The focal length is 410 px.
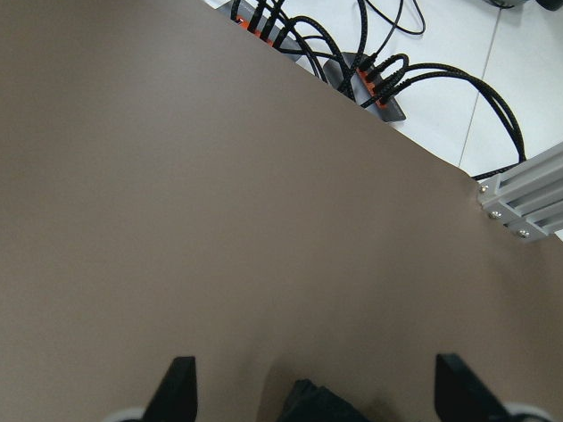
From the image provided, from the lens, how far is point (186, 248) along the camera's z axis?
0.271 metres

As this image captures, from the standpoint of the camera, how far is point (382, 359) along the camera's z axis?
291 millimetres

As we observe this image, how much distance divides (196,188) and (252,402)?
0.143 m

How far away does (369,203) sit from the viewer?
1.118 ft

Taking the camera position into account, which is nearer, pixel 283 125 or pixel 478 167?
pixel 283 125

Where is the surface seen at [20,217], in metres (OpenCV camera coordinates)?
(-0.153, 0.004, 0.242)

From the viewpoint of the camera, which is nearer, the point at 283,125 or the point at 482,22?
the point at 283,125

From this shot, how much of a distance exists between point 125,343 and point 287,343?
0.328ft

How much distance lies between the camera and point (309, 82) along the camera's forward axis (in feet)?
1.183

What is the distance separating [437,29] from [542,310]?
0.410 m

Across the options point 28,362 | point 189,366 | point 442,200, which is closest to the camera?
point 189,366

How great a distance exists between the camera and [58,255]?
0.792ft

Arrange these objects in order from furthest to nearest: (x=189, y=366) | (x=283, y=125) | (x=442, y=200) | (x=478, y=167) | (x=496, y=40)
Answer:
1. (x=496, y=40)
2. (x=478, y=167)
3. (x=442, y=200)
4. (x=283, y=125)
5. (x=189, y=366)

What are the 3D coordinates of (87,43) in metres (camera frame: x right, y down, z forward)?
(-0.139, -0.121, 0.299)

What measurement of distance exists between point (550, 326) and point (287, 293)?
0.250 metres

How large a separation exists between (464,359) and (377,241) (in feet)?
0.362

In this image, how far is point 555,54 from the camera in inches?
27.53

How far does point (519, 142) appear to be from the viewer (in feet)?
1.356

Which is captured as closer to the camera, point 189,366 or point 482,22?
point 189,366

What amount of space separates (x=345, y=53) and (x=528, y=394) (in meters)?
0.370

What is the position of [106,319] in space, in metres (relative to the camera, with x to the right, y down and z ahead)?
(-0.100, 0.062, 0.237)

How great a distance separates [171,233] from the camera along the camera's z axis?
272 millimetres

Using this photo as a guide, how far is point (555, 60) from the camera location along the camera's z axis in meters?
0.691
